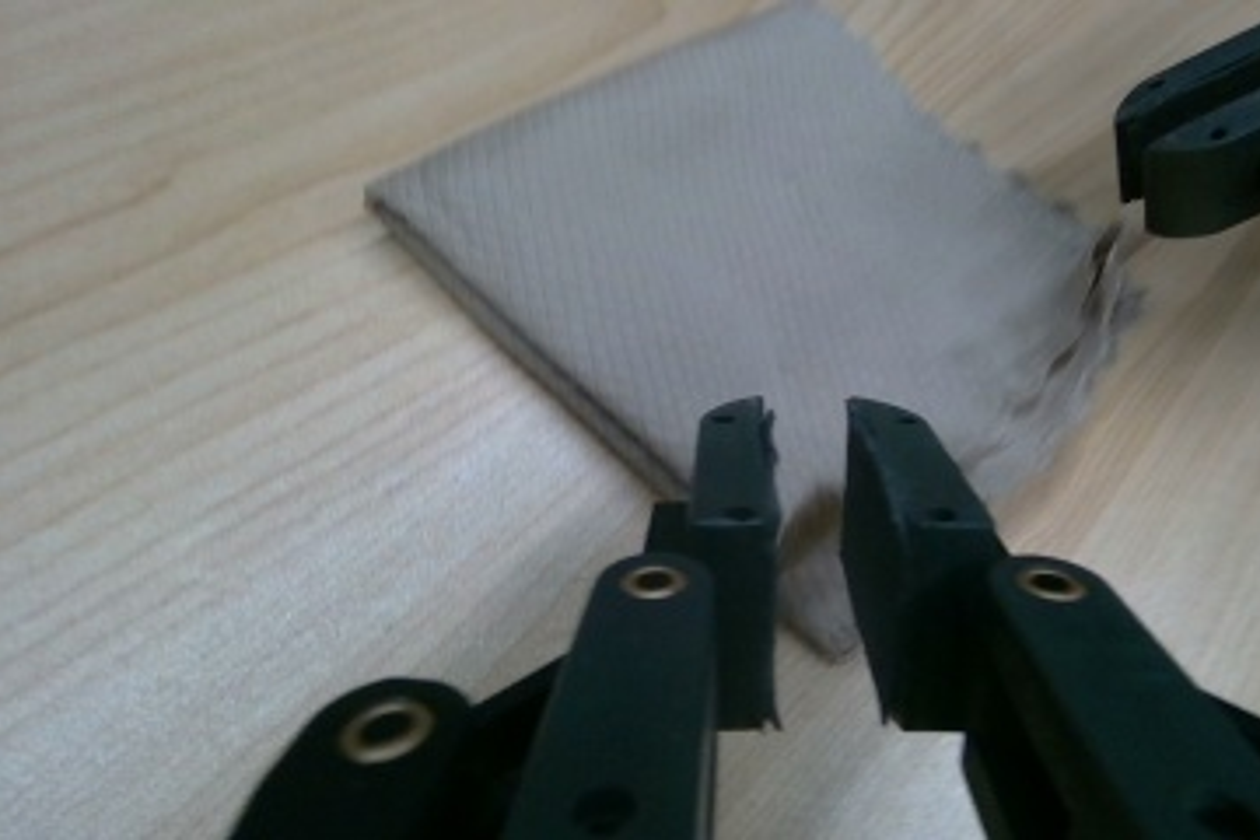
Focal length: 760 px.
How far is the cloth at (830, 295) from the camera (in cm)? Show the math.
Real span ~ 13.1 cm
Edge pixels: (607, 78), (1023, 483)
Apparent span = sqrt((1023 - 607)**2 + (483 - 78)**2) = 581 px
Distance from the camera = focal length * real span / apparent span = 760 * 13.1 / 581 = 17.1 cm
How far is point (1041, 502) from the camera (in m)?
0.150
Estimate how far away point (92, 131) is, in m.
0.150
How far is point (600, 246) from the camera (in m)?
0.156
